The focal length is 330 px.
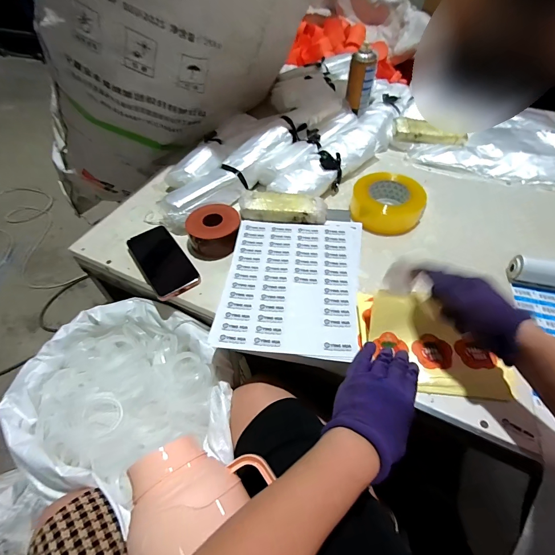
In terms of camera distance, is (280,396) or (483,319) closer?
(483,319)

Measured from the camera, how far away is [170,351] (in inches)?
21.77

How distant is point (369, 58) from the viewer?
0.783 metres

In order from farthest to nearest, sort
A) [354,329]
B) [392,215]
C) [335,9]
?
1. [335,9]
2. [392,215]
3. [354,329]

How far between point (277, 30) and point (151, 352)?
735mm

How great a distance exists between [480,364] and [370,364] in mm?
167

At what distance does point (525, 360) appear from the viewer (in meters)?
0.365

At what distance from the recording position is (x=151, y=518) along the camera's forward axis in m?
0.324

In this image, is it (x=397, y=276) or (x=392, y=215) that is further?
(x=392, y=215)

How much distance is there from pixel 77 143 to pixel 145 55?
0.398 metres

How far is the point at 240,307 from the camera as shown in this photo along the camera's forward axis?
0.489 m

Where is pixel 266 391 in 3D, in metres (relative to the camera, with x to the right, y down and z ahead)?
(-0.016, 0.170, 0.486)

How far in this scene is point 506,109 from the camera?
147.0 cm

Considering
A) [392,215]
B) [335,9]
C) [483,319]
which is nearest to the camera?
[483,319]

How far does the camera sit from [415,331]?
1.578 ft

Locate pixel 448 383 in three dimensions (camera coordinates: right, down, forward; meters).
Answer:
(0.229, 0.142, 0.439)

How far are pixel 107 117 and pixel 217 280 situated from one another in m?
0.569

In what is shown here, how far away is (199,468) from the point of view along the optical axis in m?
0.367

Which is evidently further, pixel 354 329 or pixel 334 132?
pixel 334 132

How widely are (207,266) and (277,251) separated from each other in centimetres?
12.7

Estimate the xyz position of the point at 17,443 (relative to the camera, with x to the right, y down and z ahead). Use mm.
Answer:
(-362, 231, 455)

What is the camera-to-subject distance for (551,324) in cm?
50.1

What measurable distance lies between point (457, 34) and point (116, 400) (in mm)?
1896
